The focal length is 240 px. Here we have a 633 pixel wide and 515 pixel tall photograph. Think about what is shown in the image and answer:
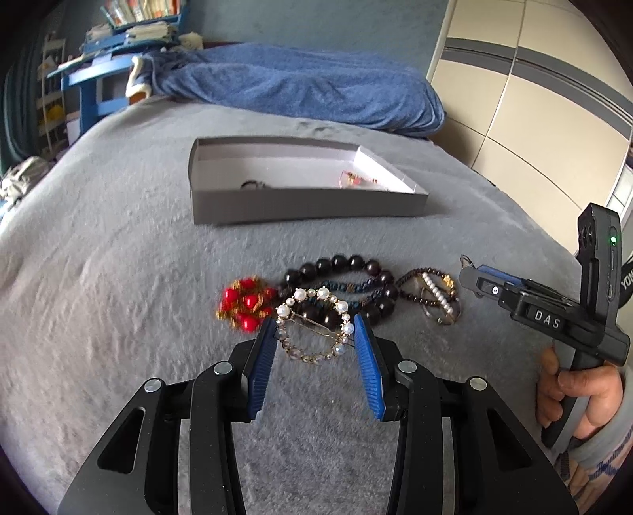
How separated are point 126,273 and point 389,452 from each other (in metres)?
0.222

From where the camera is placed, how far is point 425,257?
253 millimetres

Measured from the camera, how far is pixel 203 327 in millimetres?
140

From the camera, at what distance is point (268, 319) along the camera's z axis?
0.113 meters

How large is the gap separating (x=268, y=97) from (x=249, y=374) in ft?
3.222

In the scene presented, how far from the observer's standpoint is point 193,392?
2.44 inches

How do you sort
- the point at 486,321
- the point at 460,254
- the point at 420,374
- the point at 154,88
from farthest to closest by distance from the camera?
the point at 154,88 → the point at 460,254 → the point at 486,321 → the point at 420,374

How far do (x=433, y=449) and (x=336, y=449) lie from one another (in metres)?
0.080

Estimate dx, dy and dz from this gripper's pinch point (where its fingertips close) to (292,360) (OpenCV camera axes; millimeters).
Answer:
(-14, 25, 8)

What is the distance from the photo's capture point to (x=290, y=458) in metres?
0.093

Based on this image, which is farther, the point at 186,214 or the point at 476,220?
the point at 476,220

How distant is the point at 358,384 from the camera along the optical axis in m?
0.134

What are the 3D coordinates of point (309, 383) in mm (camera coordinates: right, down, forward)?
(-4, 71, 129)

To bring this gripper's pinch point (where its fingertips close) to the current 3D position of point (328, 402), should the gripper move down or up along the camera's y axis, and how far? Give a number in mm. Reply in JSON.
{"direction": "down", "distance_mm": 45}

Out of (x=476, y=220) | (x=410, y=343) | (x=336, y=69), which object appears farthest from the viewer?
(x=336, y=69)

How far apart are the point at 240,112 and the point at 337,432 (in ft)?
2.700

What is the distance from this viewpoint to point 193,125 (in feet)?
1.538

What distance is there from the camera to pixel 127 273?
15.1cm

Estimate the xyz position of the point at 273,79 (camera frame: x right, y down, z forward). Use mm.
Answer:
(-172, -717, 753)

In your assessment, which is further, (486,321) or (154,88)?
(154,88)

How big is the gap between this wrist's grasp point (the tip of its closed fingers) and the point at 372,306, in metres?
0.059

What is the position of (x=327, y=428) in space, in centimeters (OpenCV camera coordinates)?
(0.6, 9.0, 11.0)

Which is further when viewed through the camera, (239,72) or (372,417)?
(239,72)

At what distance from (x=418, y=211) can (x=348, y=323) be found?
24.4 cm

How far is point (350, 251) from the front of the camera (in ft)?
0.754

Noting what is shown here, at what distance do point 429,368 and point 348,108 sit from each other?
3.236ft

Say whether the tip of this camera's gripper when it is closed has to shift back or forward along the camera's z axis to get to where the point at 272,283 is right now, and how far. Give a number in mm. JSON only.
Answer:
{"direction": "forward", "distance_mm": 51}
